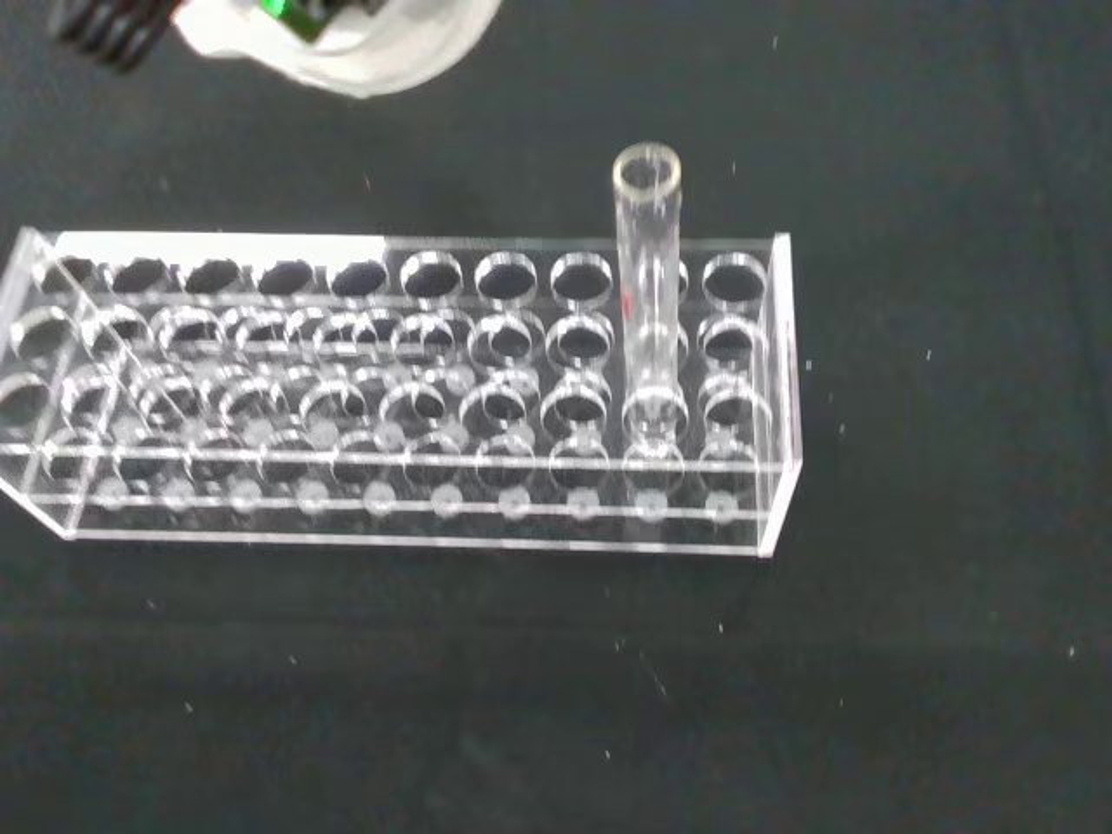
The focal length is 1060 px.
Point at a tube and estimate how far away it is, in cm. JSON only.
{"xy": [647, 169], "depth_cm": 25.7}
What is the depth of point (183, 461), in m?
0.381
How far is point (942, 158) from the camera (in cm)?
43.9
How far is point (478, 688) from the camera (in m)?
0.342
